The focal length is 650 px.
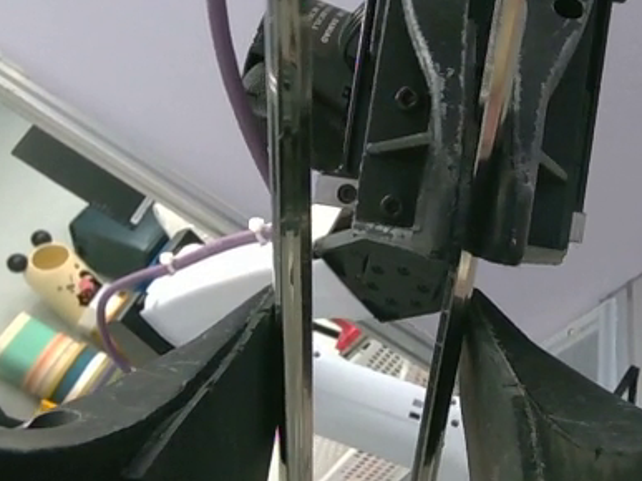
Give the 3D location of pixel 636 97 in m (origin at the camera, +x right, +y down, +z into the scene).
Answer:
(0.288, -0.131, 0.565)

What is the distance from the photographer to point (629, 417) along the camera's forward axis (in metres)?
0.073

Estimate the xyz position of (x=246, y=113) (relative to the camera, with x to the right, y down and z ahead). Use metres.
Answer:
(-0.032, -0.055, 0.285)

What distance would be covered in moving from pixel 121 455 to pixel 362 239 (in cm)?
24.8

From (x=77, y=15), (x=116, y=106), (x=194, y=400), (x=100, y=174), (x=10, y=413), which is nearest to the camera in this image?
(x=194, y=400)

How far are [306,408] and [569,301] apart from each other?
687 mm

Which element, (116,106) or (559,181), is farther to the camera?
(116,106)

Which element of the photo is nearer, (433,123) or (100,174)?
(433,123)

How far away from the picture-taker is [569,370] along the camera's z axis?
0.092 metres

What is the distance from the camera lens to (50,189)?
9.632 ft

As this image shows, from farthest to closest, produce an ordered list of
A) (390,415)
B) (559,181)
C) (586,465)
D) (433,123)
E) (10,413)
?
(10,413) → (390,415) → (559,181) → (433,123) → (586,465)

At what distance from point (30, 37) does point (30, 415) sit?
2043 mm

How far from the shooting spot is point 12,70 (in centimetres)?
78.5

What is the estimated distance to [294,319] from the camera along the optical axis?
13.0cm

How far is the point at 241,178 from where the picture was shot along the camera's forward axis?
78.1 cm

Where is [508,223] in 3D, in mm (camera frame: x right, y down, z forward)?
(30, -3, 103)

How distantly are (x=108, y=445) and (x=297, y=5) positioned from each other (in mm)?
73

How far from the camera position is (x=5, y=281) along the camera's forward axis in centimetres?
270.1

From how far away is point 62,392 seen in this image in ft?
8.057

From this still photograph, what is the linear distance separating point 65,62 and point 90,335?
2088mm

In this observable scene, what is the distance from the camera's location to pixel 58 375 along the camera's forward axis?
2462 millimetres

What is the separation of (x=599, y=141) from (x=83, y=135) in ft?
1.881

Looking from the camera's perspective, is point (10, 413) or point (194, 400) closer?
point (194, 400)
